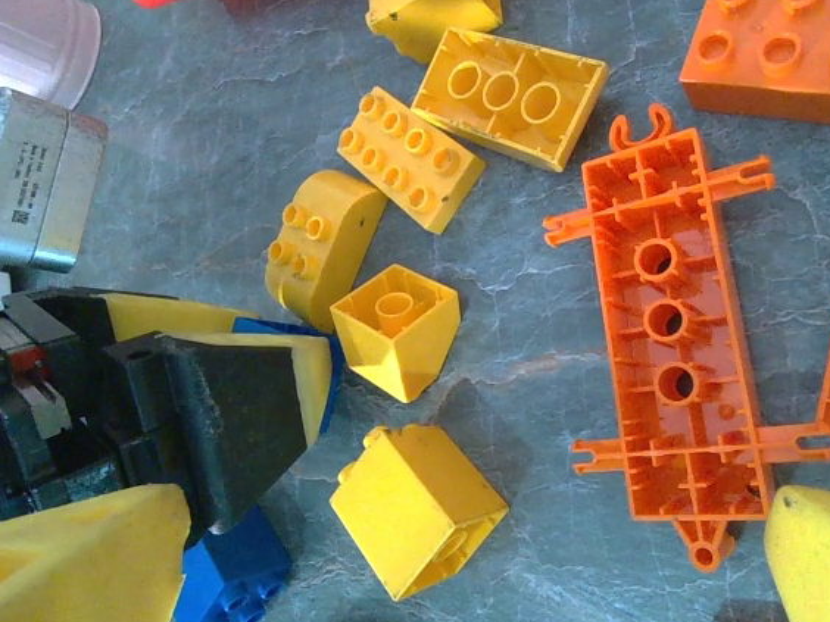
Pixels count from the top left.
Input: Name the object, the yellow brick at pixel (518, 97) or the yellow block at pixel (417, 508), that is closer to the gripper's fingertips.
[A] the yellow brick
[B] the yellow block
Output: [B] the yellow block
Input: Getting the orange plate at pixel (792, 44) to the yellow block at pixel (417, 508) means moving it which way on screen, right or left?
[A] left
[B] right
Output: [A] left
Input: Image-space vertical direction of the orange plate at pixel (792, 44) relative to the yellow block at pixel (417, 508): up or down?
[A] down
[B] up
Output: [B] up
